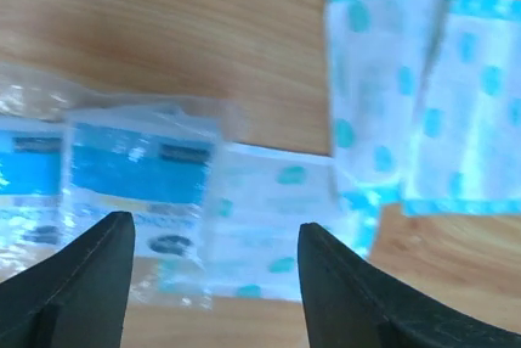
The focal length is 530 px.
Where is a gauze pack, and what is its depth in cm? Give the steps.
Position in the image: (504, 41)
Endpoints: (459, 212), (517, 0)
Size in the image = sqrt((517 - 459)**2 + (212 - 0)**2) = 220 px
Real size ~ 8.8 cm
Distance from the camera = focal length * real size / size in the image = 530 * 8.8 / 220 = 21.2 cm
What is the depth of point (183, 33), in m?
0.179
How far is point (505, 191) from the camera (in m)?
0.226
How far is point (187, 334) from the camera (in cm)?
21.9
